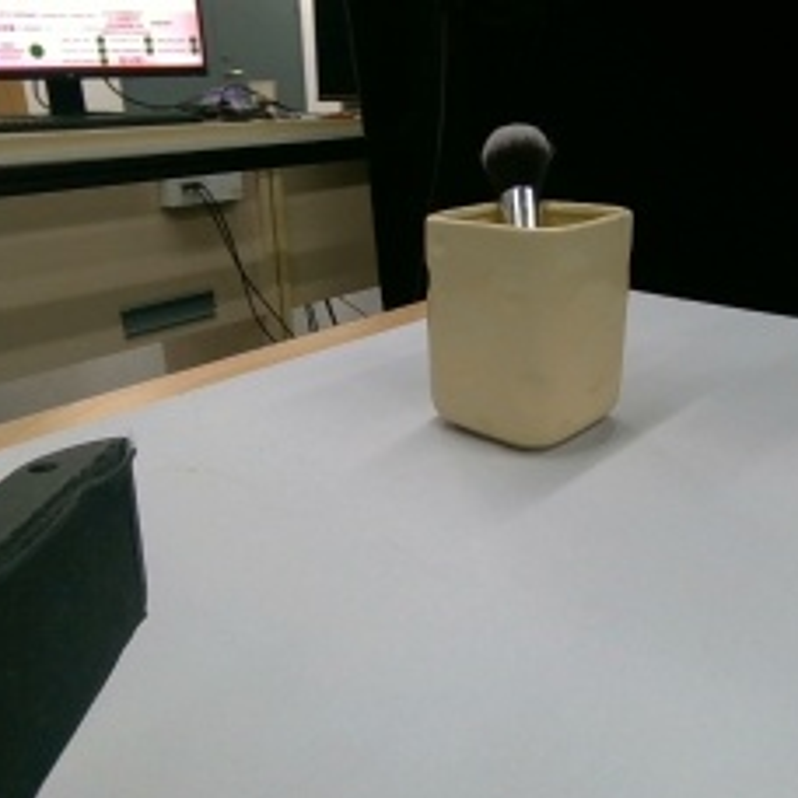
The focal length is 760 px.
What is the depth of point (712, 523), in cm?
31.0
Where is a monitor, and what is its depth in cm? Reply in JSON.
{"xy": [61, 43], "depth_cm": 158.0}
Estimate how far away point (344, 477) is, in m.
0.358
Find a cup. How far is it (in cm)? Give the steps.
Pixel: (530, 285)
Edge pixels: (530, 229), (530, 446)
Span in pixels = 446 - 229 = 217 px
Actual span ≈ 10.3 cm
Depth = focal length × actual span / span in pixels = 760 × 10.3 / 217 = 36.1 cm
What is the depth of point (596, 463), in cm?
36.3
